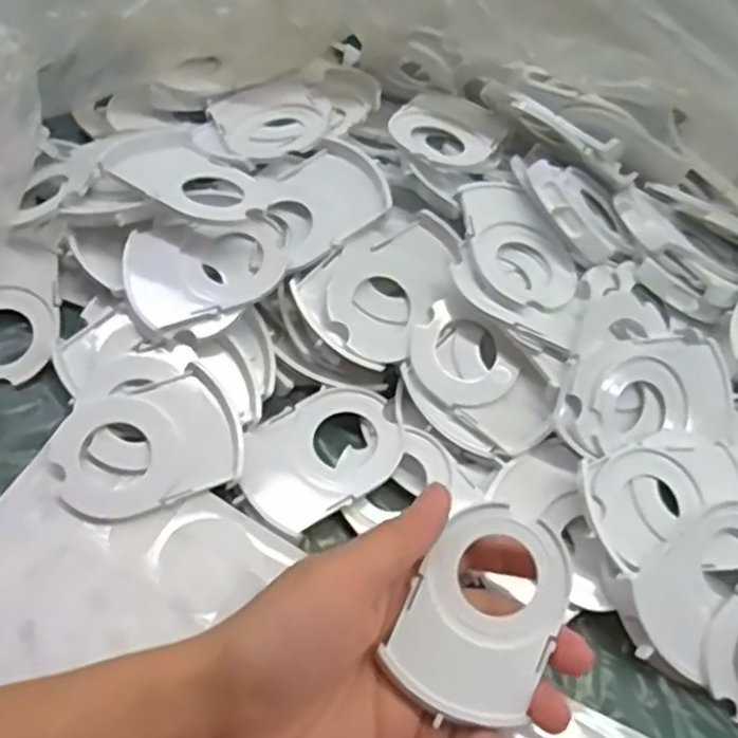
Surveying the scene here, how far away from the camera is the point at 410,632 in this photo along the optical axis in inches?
11.13

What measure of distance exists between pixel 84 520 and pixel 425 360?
0.166 metres

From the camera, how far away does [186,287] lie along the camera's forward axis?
363 millimetres

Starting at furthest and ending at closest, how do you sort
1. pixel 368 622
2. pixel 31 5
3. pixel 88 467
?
pixel 31 5, pixel 88 467, pixel 368 622

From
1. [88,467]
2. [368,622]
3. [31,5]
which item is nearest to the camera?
[368,622]

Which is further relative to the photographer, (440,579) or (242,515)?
(242,515)

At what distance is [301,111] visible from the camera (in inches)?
16.62

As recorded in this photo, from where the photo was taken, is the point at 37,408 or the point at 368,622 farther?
the point at 37,408

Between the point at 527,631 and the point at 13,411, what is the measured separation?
0.247 m

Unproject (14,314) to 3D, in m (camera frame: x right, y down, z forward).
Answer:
(-0.173, -0.026, 0.377)

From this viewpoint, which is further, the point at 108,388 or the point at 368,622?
the point at 108,388

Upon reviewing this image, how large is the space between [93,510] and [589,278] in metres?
0.249

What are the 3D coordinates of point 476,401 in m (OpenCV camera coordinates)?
(0.050, 0.015, 0.363)

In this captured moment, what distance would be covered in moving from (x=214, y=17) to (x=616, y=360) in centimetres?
27.3

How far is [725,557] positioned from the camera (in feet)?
1.091

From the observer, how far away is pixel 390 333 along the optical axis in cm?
36.7

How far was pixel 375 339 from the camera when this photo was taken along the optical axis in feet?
1.195

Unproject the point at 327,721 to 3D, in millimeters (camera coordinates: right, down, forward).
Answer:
(-15, 124, 273)

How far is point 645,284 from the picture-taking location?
38.0 centimetres

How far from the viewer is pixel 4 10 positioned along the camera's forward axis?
37.2 cm

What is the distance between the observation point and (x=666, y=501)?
0.341 m

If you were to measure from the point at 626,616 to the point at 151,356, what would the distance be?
0.779 ft

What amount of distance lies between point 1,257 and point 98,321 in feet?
0.184
